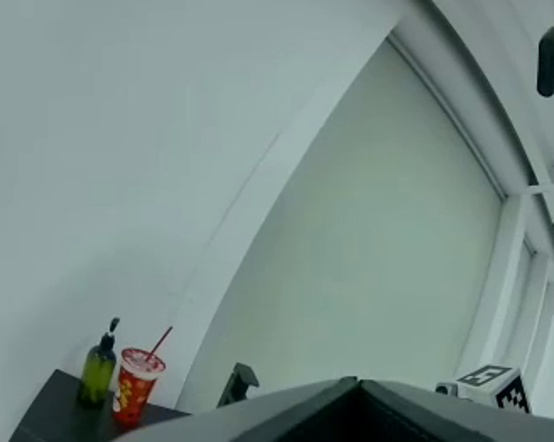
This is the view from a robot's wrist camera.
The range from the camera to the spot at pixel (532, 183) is 1.351 m.
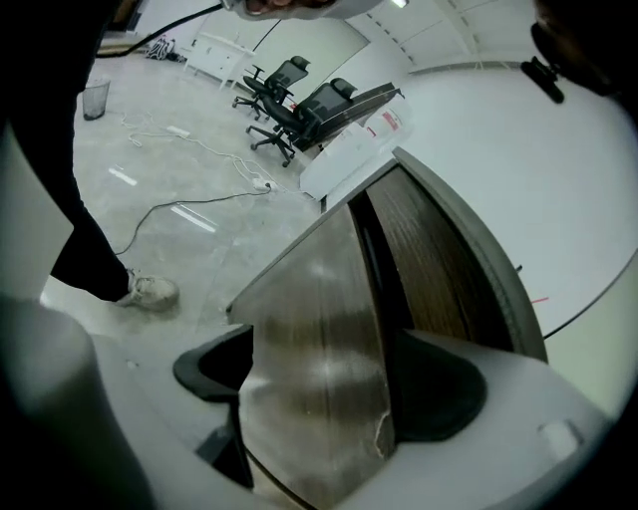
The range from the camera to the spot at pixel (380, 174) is 0.170 m.
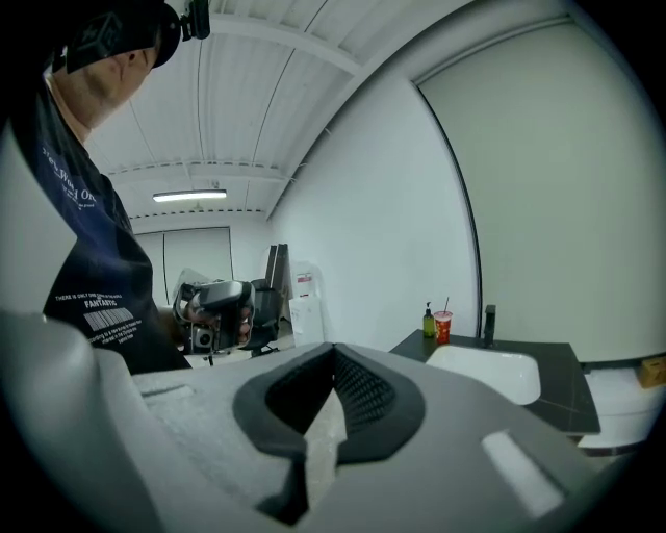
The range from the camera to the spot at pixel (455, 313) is 0.692 m.
